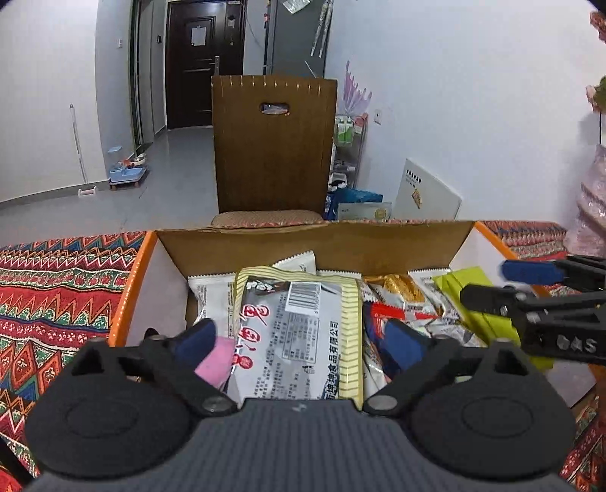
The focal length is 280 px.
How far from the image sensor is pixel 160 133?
11.674ft

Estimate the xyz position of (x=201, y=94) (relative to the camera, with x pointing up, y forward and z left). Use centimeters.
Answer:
(237.6, 359.7, 150.0)

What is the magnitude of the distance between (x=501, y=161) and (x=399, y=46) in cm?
90.1

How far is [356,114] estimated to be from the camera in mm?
1734

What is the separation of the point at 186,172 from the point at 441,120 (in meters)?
2.153

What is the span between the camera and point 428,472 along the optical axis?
3.5 centimetres

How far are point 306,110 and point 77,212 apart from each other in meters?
2.045

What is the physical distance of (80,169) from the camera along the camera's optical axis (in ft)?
6.135

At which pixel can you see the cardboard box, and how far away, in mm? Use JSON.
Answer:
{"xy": [311, 246], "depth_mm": 246}

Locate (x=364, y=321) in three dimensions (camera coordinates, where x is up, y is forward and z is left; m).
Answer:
(-0.052, 0.204, -0.047)

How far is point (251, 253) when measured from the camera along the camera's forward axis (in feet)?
0.780

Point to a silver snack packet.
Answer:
(292,333)

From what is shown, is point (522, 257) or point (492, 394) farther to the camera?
point (522, 257)

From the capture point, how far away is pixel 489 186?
789mm

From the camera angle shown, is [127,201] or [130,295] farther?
[127,201]

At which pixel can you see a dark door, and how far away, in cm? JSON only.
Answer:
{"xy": [201, 61], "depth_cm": 329.1}

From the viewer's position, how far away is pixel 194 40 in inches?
120.20

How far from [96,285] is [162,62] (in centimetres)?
441.6

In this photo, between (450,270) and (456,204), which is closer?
(450,270)

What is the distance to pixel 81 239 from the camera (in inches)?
11.70
